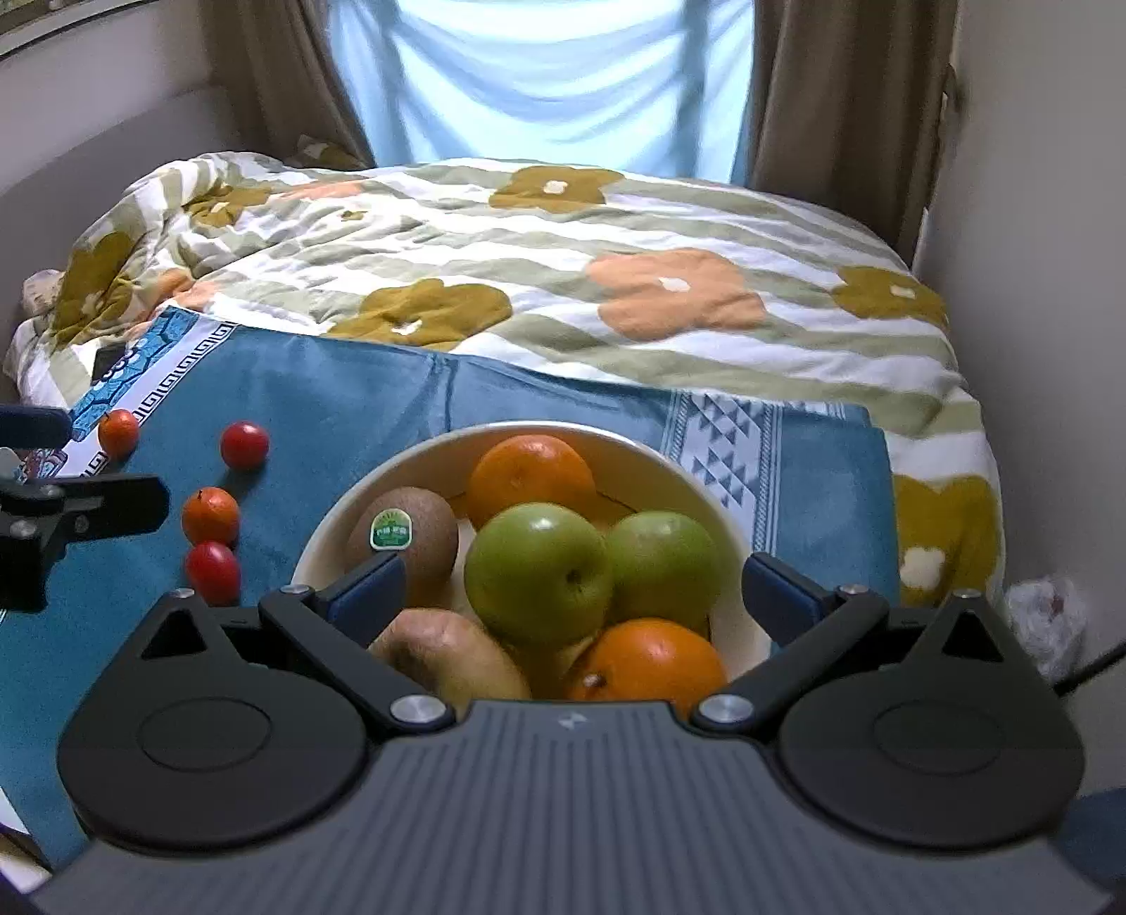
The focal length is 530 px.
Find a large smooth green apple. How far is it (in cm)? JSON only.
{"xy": [537, 566], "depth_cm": 17.1}
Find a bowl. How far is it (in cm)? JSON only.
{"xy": [635, 478], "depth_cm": 25.6}
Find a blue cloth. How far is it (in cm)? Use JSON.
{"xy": [611, 84], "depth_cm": 125.2}
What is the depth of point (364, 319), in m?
0.770
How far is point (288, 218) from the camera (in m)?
1.017
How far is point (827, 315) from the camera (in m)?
0.742
